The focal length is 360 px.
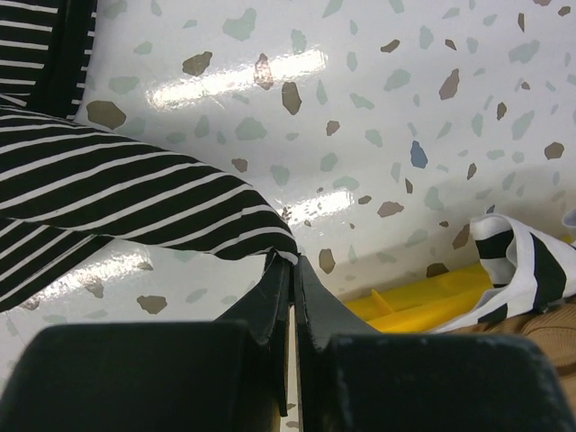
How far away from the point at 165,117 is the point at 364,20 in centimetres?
14.1

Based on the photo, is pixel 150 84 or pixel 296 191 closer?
pixel 150 84

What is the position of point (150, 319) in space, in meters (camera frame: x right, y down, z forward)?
(-0.103, 0.070, 0.250)

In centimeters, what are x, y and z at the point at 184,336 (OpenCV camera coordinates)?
(-1.0, 1.1, 3.3)

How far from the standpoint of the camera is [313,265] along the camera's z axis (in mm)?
267

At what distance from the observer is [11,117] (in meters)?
0.164

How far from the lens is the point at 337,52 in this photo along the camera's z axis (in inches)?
8.99

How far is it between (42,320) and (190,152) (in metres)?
0.150

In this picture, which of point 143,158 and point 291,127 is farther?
point 291,127

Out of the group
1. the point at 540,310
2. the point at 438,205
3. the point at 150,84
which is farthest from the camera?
the point at 438,205

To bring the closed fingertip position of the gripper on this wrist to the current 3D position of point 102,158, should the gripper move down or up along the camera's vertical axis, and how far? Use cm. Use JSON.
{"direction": "up", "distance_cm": 4.7}

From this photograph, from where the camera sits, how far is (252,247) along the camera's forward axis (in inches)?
6.91

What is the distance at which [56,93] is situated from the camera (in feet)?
0.633

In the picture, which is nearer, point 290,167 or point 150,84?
point 150,84

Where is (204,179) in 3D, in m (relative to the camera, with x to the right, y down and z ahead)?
(-0.047, -0.022, 0.182)

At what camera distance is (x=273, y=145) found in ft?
0.773

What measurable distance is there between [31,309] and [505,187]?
359mm

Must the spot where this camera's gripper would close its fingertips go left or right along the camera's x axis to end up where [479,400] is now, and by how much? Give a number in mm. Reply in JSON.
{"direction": "right", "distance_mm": 17}

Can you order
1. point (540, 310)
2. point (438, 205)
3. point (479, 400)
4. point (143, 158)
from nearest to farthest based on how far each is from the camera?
point (479, 400) → point (143, 158) → point (540, 310) → point (438, 205)

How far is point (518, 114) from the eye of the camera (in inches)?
10.66

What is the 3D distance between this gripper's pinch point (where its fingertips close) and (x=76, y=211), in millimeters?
102

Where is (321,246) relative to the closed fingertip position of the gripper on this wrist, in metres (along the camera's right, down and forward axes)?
(0.021, 0.000, 0.115)

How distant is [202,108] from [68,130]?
7.8cm

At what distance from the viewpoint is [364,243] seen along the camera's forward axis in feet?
0.891

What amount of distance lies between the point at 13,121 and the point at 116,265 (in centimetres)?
10.5

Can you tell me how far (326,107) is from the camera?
237 mm

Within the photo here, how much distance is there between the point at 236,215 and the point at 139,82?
0.104 metres
